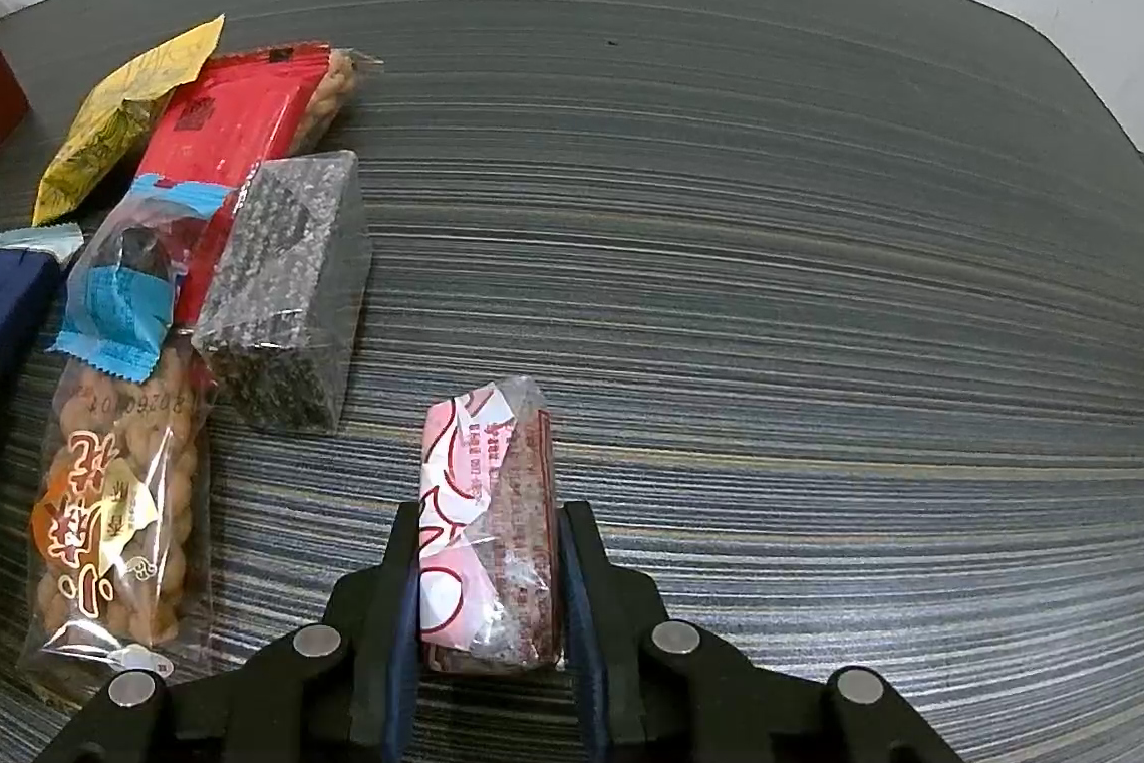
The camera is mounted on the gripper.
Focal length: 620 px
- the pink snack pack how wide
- 2.3 centimetres
